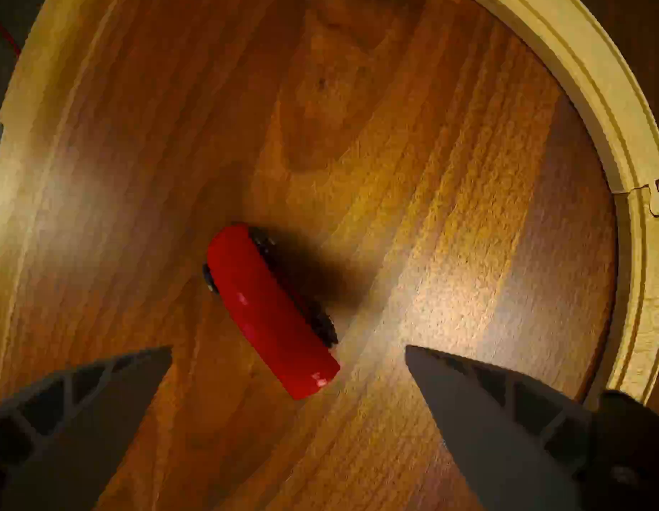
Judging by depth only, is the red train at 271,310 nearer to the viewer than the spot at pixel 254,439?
yep

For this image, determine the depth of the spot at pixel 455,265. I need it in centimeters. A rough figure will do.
16 cm

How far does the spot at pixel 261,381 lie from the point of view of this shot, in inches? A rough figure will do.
6 in

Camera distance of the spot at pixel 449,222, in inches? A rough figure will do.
6 in

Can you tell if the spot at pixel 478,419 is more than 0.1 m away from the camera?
nope

